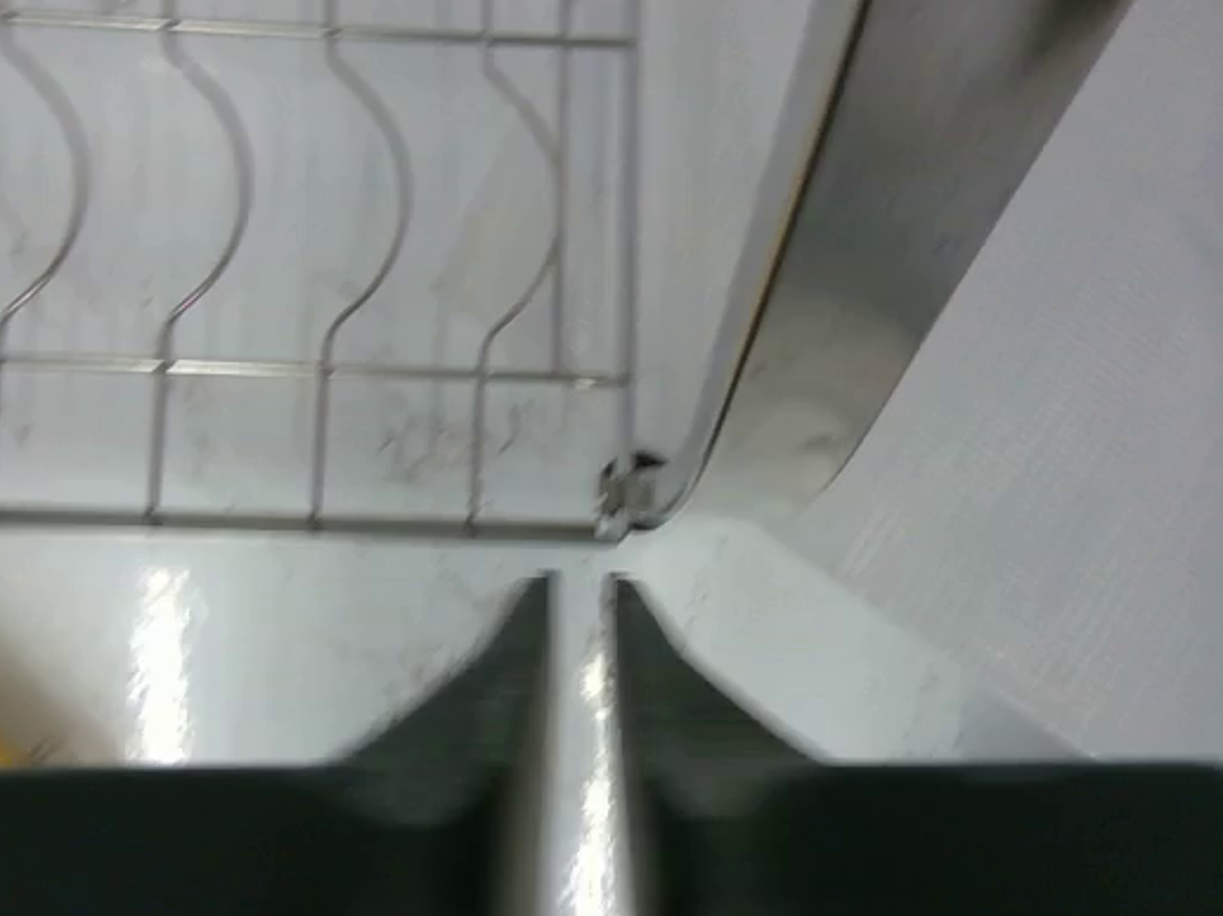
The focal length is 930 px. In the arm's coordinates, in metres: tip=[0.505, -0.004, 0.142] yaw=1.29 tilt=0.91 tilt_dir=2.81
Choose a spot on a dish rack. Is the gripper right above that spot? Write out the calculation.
Dish rack: pixel (244, 202)
Where the gripper would land: (558, 564)
Offset right in the picture ≈ -0.091 m
Offset up in the picture ≈ 0.106 m
Picture right, in the arm's axes = (cos(yaw), sin(yaw)) = (cos(1.29), sin(1.29)) = (0.277, 0.961)
Picture up, in the arm's axes = (-sin(yaw), cos(yaw)) = (-0.961, 0.277)
Move = offset right × picture right + offset up × picture up = -0.091 × (0.277, 0.961) + 0.106 × (-0.961, 0.277) = (-0.127, -0.058) m
Goal = tip + move = (0.505, -0.004) + (-0.127, -0.058) = (0.378, -0.062) m
Distance to move = √((-0.127)² + (-0.058)²) = 0.140 m
Lined up (within 0.02 m)? 0.140 ≥ 0.02, so no
